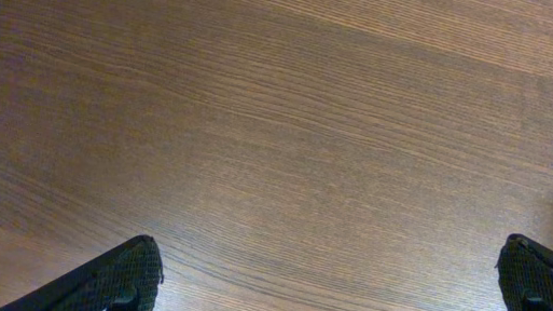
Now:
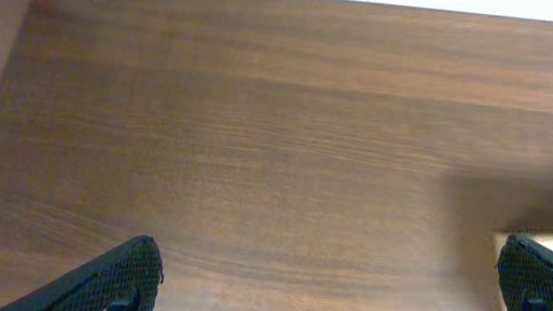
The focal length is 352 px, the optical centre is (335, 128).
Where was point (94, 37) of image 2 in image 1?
out of view
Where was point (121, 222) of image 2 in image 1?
[102, 202]
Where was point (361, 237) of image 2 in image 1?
[427, 265]
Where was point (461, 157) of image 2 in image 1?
out of view
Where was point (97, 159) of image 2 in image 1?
[67, 110]
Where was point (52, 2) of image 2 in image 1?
out of view
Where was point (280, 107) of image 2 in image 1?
[331, 64]
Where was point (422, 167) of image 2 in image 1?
[528, 182]
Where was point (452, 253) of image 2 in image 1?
hidden
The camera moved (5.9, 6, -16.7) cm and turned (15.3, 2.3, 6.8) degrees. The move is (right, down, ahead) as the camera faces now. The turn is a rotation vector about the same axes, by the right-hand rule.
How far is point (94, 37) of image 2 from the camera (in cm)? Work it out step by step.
Match in image 1: out of view, so can't triangulate
Depth ≈ 53.9 cm
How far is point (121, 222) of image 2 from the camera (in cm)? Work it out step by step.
Match in image 1: (102, 202)
Lens distortion: small
Corrected for the turn = (102, 202) rotated by (-15.3, -2.3, -6.8) degrees = (71, 346)
Parallax in y = 346 - 222 = 124 px
Pixels from centre = 346 - 128 = 218 px
Depth = (focal length * move down - pixels from centre * move ahead) / parallax = (352 * 6 - 218 * (-16.7)) / 124 = (2112 - (-3640.6)) / 124 = 5752.6 / 124 = 46.4 cm
